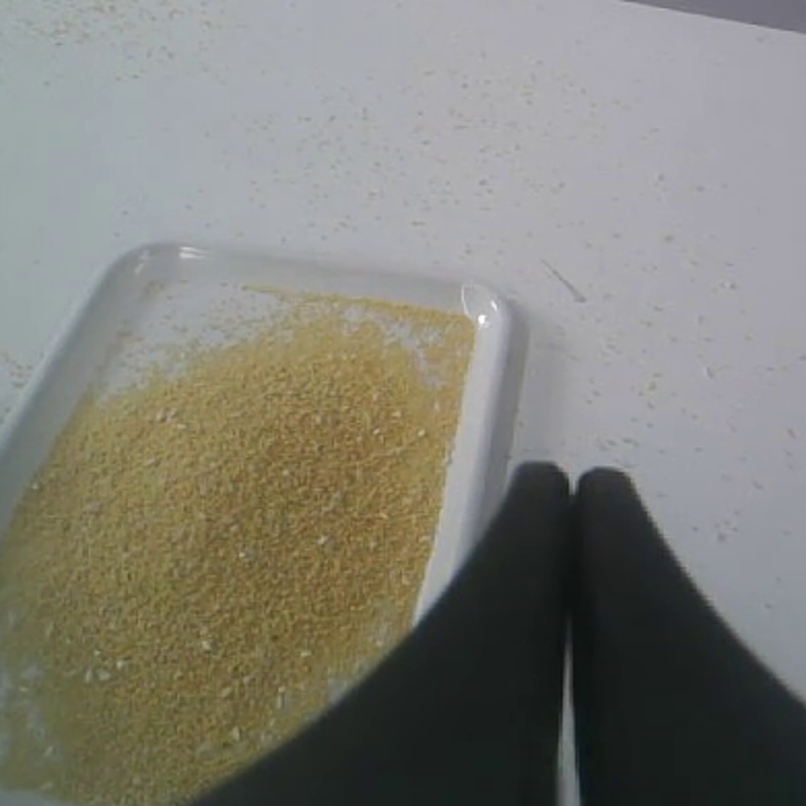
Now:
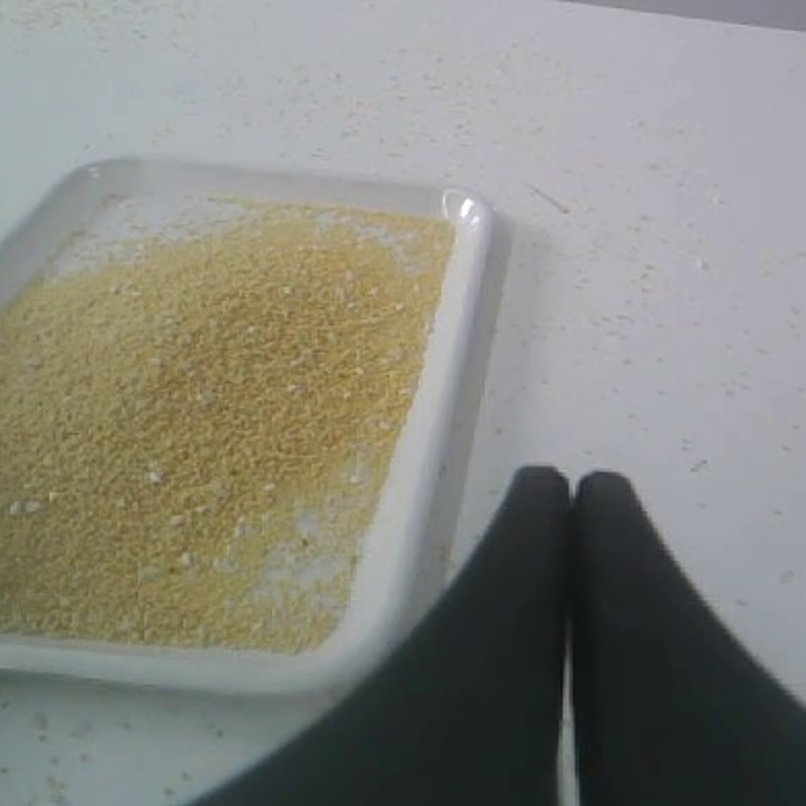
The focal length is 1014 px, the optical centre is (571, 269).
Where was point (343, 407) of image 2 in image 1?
[369, 559]
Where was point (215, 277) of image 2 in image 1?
[251, 398]
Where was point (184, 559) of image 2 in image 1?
[234, 734]
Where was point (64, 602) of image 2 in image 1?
[137, 780]
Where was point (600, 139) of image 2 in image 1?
[621, 199]
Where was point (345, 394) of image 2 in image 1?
[371, 544]
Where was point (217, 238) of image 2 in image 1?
[252, 343]
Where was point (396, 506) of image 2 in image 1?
hidden
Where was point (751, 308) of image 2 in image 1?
[751, 430]
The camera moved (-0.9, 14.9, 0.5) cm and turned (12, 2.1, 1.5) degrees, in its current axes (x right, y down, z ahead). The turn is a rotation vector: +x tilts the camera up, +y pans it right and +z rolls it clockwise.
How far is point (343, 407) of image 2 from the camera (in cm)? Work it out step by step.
Same point in image 1: (369, 559)
Lens distortion: small
Corrected for the turn = (369, 559) rotated by (-12, -2.1, -1.5) degrees = (321, 817)
Disparity in y = 817 - 407 = 410 px
Pixels from centre = 817 - 269 = 548 px
Depth = (focal length * move down - pixels from centre * move ahead) / disparity = (1014 * 14.9 - 548 * 0.5) / 410 = (15108.6 - 274) / 410 = 14834.6 / 410 = 36.2 cm
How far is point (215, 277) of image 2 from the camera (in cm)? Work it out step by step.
Same point in image 1: (251, 398)
Lens distortion: small
Corrected for the turn = (251, 398) rotated by (-12, -2.1, -1.5) degrees = (198, 636)
Disparity in y = 636 - 277 = 359 px
Pixels from centre = 636 - 269 = 367 px
Depth = (focal length * move down - pixels from centre * move ahead) / disparity = (1014 * 14.9 - 367 * 0.5) / 359 = (15108.6 - 183.5) / 359 = 14925.1 / 359 = 41.6 cm
